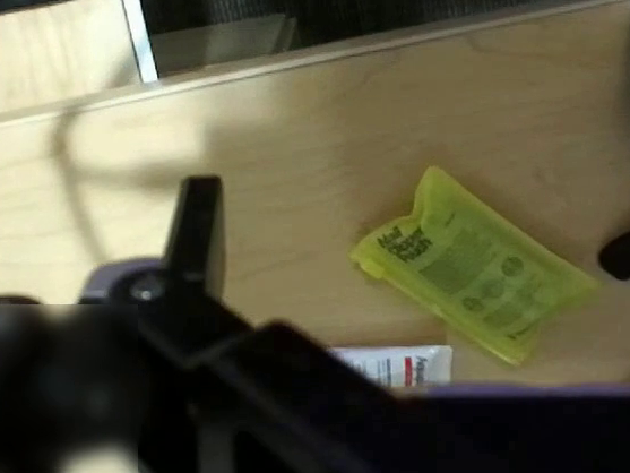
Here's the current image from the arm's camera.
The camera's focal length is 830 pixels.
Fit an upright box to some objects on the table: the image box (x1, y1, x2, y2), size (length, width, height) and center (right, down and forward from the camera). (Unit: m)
- yellow plastic packet: [352, 167, 597, 363], [0.094, 0.058, 0.021], [0.072, 0.013, 0.390] m

